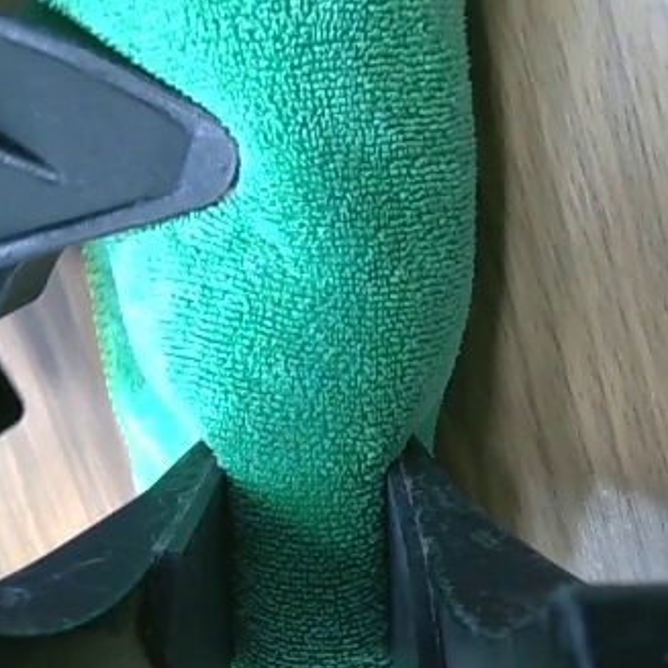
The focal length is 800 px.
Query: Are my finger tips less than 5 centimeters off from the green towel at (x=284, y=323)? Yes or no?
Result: yes
